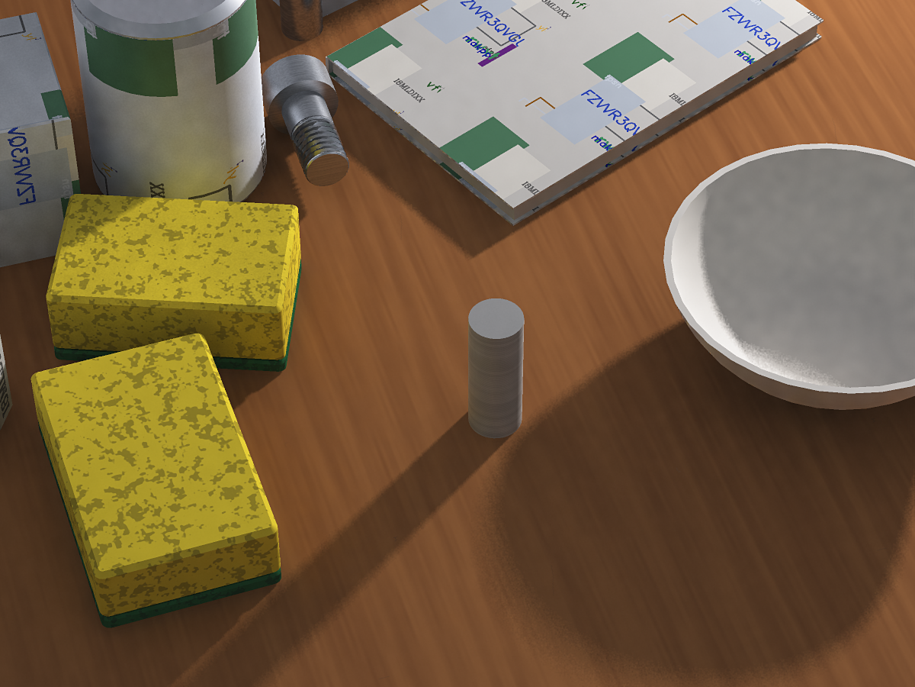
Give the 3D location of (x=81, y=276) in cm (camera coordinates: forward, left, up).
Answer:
(112.3, 14.9, 2.6)

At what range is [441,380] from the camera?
1134 mm

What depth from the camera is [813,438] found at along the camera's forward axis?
1.113 m

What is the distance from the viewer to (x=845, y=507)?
1089mm

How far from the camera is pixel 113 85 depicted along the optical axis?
1139 millimetres

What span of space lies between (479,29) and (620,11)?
0.064 meters

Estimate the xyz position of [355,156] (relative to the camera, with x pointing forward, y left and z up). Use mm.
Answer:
(1222, 44, 80)

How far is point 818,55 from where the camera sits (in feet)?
4.153

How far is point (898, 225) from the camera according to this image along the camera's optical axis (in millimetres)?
1164

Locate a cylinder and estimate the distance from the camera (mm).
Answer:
[496, 367], 1083 mm

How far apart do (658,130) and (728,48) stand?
5.5 cm

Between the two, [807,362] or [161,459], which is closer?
[161,459]

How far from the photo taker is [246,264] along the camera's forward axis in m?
1.127

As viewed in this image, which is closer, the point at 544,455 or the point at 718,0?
the point at 544,455

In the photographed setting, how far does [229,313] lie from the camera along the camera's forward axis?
111.3cm

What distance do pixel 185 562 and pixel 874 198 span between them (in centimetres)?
33.1

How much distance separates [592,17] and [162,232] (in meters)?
0.241

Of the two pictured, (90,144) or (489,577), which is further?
(90,144)
